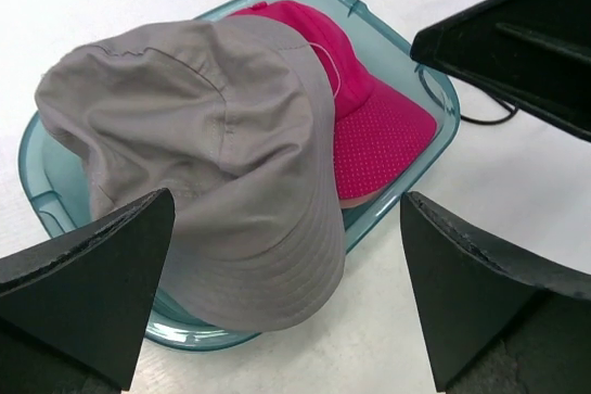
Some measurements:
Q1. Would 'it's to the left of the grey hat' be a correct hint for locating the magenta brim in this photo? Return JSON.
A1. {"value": "no"}

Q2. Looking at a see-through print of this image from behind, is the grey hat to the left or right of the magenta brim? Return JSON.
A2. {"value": "right"}

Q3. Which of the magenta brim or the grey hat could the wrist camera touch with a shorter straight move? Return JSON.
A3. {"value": "the grey hat"}

